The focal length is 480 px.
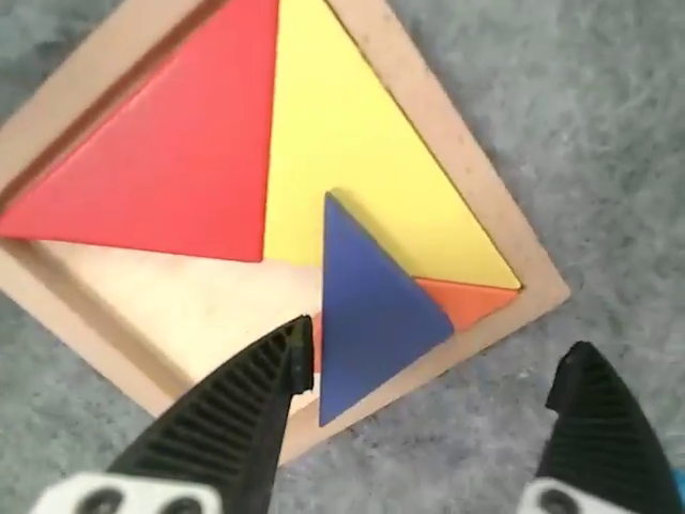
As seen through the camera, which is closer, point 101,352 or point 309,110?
point 309,110

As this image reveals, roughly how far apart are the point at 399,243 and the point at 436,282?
15 mm

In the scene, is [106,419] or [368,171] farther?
[106,419]

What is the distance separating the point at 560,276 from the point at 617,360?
0.135ft

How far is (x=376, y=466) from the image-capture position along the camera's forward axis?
0.555 feet

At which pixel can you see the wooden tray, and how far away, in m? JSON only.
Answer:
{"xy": [473, 182], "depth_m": 0.117}

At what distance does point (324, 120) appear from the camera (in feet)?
0.364

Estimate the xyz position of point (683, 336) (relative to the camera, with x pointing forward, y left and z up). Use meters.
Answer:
(0.145, -0.103, -0.025)

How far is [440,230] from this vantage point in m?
0.122

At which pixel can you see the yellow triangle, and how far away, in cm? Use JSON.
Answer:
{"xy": [353, 161], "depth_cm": 11.5}

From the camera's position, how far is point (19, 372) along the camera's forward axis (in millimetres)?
157

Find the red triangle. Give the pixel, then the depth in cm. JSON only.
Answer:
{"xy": [162, 161], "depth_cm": 11.6}

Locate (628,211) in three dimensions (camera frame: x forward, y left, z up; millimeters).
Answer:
(130, -78, 11)

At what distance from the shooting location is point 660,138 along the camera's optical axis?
0.400ft

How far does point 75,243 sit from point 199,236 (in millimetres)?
33

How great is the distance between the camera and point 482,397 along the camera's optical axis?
0.156m

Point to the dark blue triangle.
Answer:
[369, 311]

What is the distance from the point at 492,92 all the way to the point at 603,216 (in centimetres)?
4.6

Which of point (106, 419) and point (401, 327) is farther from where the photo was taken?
point (106, 419)

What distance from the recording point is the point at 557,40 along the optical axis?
113 mm

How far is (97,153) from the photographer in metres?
0.116
